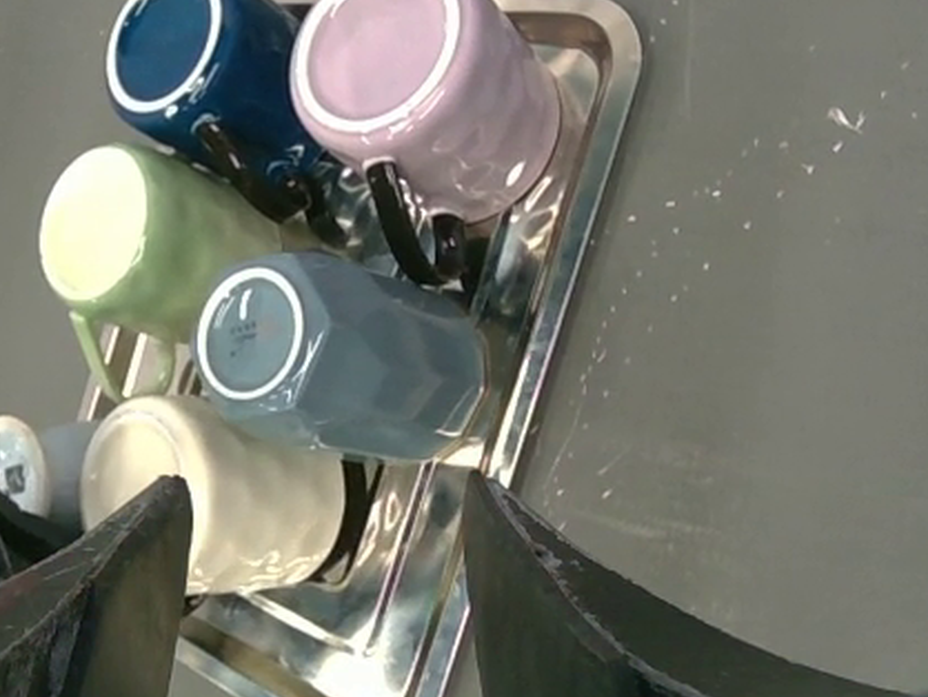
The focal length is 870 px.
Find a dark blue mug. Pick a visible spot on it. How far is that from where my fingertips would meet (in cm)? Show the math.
Where the fingertips would meet: at (326, 496), depth ≈ 14.9 cm
Dark blue mug: at (198, 49), depth ≈ 38.0 cm
Forward = object depth − fingertip depth = 38.0 − 14.9 = 23.1 cm
Right of the fingertips ≈ -6.2 cm
Down from the fingertips ≈ -16.4 cm
Straight-line distance = √(forward² + right² + down²) = √(23.1² + (-6.2)² + (-16.4)²) = 29.0 cm
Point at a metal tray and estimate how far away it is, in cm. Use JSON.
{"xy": [345, 658], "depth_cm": 39.7}
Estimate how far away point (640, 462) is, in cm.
33.9
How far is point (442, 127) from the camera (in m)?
0.320
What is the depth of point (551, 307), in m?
0.360
